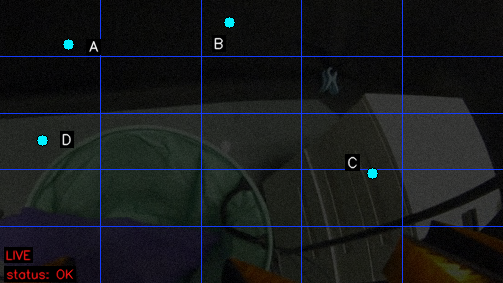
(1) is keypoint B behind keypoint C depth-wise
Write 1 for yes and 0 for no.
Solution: 1
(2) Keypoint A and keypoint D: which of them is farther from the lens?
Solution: keypoint D
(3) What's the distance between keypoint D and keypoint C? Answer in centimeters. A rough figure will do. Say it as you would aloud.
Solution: one hundred one centimetres
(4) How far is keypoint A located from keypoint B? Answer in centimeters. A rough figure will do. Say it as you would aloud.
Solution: forty-seven centimetres
